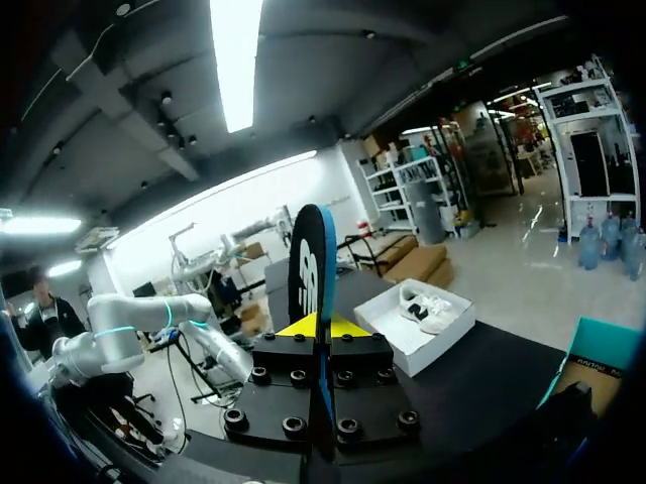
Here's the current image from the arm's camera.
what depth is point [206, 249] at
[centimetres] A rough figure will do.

444 centimetres, roughly.

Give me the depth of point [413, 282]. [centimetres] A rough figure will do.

83 centimetres from the camera.

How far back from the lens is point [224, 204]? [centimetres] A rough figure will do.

Approximately 454 centimetres.

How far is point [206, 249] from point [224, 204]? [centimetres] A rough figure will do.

It comes to 114 centimetres.

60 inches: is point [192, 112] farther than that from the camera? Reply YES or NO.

YES.

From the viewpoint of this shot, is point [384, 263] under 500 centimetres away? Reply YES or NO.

YES.

